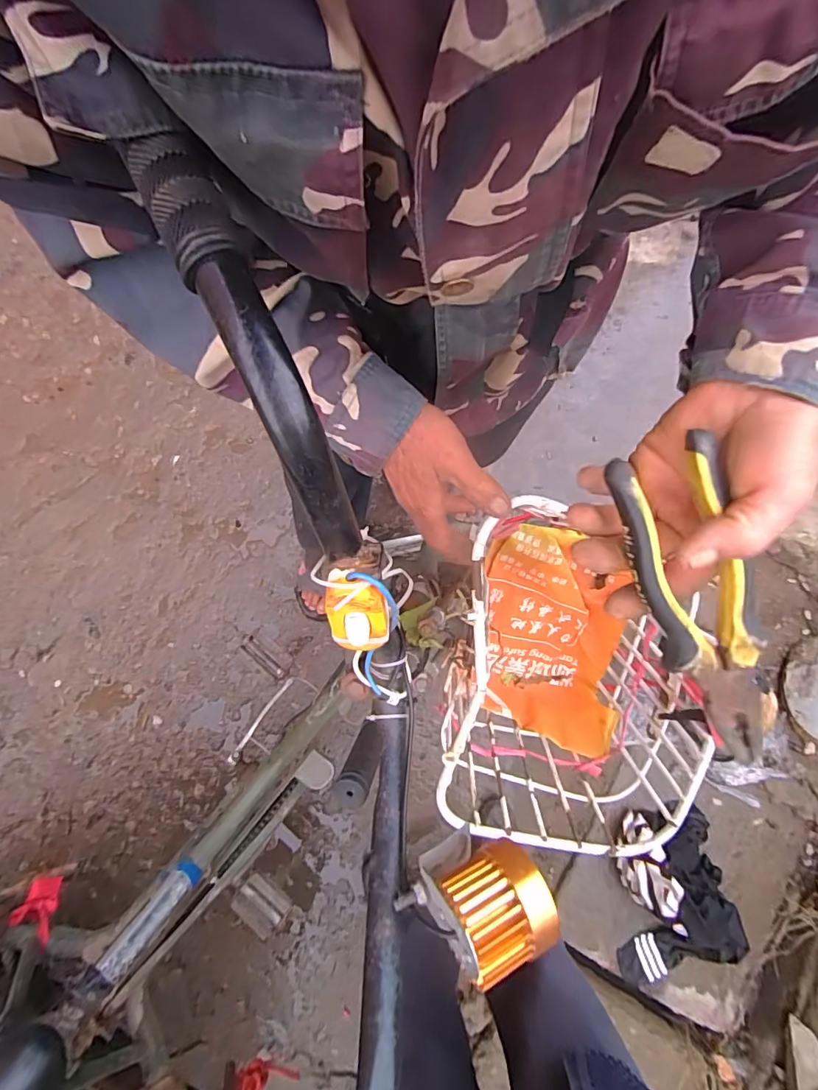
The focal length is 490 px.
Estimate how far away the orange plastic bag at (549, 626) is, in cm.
60.3
